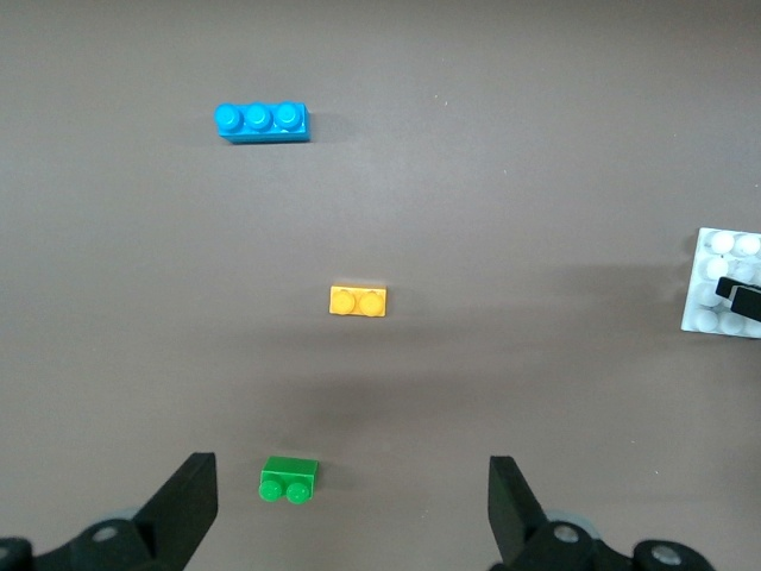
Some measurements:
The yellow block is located 0.357m from the end effector's fingertips.
